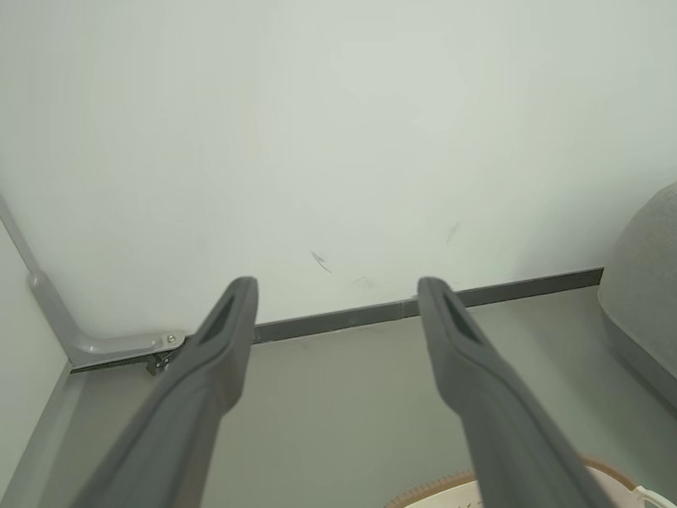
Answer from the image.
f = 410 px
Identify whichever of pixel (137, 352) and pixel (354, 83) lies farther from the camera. pixel (137, 352)
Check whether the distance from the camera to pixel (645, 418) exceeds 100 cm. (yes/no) No.
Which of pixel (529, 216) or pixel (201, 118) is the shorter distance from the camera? pixel (201, 118)
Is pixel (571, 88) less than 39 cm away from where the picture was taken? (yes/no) No.
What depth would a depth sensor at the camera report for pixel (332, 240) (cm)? 77.4
